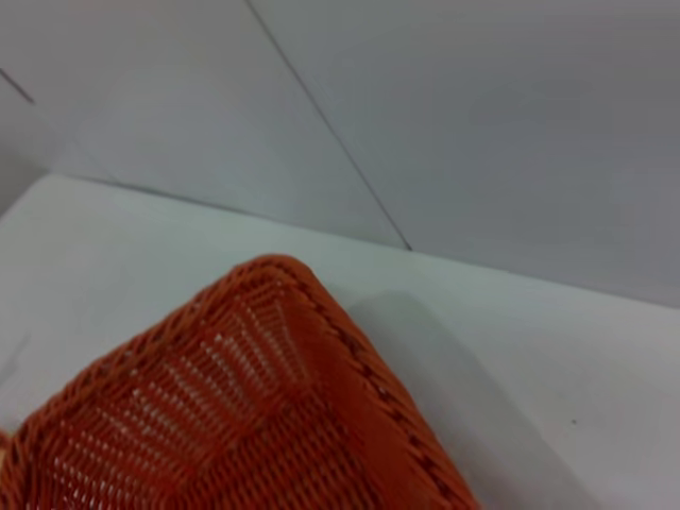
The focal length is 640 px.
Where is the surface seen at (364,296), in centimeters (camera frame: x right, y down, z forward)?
(1.2, 2.7, 42.3)

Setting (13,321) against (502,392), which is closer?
(502,392)

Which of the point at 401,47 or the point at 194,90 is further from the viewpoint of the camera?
the point at 194,90

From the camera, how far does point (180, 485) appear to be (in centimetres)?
37.8

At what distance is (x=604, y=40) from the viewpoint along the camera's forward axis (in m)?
0.210

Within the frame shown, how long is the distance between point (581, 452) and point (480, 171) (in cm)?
13.8

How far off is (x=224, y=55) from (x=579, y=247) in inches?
8.17

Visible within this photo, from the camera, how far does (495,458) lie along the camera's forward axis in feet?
1.038

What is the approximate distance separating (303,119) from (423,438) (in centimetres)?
18.7

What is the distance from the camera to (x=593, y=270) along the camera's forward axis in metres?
0.331

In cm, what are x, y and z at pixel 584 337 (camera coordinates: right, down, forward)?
(12.3, 4.2, 33.5)

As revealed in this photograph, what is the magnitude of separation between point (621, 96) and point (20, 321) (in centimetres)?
56.1

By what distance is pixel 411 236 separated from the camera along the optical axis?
409 mm

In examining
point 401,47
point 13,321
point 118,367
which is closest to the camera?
point 401,47

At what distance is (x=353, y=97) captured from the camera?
310 mm

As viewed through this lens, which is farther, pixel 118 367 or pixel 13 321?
pixel 13 321

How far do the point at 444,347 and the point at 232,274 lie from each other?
12.8 centimetres

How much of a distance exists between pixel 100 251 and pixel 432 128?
42.6cm

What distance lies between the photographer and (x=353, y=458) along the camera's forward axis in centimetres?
34.3

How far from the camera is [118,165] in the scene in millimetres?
621

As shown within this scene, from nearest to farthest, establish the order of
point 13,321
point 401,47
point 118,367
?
point 401,47 → point 118,367 → point 13,321

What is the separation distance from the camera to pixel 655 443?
0.944 ft

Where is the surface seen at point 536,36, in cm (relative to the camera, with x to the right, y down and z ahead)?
(6.5, -7.6, 22.3)
